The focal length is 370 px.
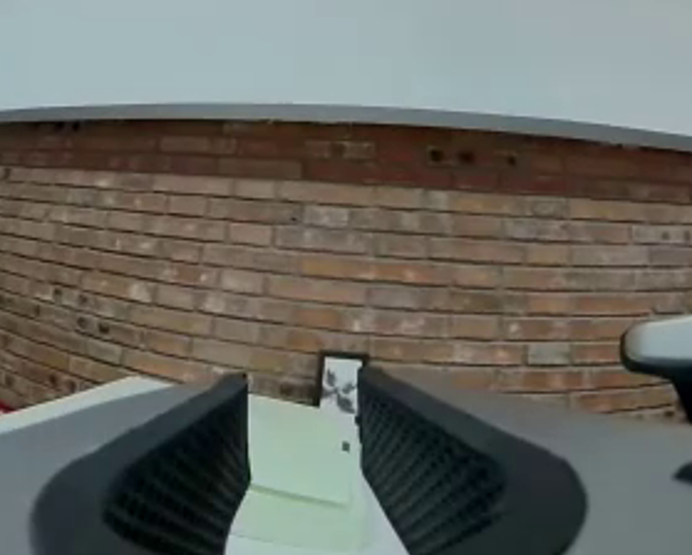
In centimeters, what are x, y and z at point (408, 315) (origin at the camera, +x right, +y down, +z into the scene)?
(14.1, 8.9, 87.5)

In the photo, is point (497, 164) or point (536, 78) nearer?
point (536, 78)

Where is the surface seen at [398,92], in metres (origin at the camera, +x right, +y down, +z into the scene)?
(0.122, -0.397, 0.749)

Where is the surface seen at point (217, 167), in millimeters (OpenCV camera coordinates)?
(-334, -278, 900)

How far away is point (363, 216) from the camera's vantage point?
0.887 meters

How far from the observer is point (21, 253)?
90.7cm

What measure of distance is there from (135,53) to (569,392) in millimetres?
1393

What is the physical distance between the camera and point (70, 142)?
91.7cm

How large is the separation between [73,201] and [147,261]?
12.82 inches

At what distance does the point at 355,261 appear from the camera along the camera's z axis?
0.883 metres

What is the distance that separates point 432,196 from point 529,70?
37.7 centimetres

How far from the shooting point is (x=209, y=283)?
889mm

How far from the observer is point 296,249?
0.888 meters

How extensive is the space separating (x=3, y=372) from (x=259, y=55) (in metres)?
1.196

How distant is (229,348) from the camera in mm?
882

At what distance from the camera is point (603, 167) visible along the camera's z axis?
87.1cm

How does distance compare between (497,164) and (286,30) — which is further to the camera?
(497,164)

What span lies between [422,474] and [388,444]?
18 millimetres

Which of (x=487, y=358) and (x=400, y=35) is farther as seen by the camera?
(x=487, y=358)

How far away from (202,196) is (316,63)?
445 millimetres

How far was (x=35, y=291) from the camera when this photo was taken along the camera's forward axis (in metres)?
0.901
